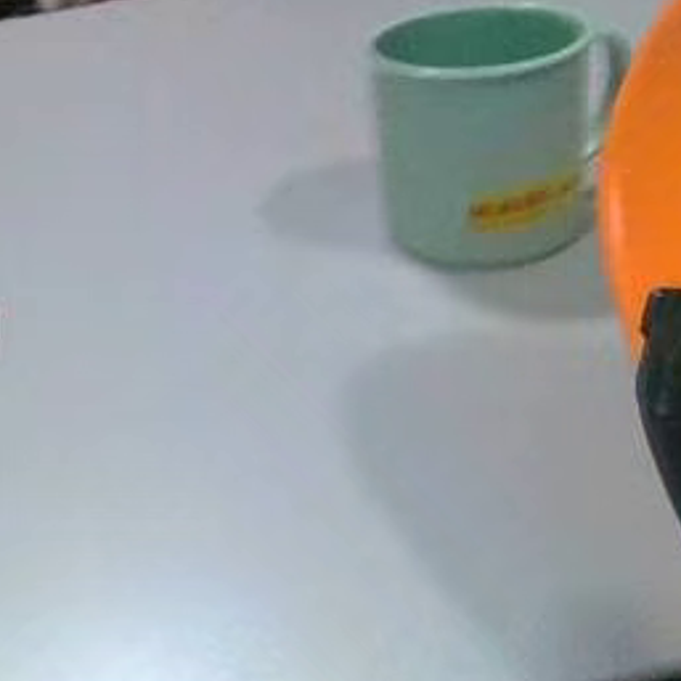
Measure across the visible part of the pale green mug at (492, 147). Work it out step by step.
Real size ≈ 10.3 cm
Opposite edges: (485, 6), (499, 265)
Size in the image = √((499 - 485)² + (265 - 6)²) = 259 px
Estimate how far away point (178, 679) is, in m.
0.27
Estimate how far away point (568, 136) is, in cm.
39.7
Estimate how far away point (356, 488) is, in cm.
32.5
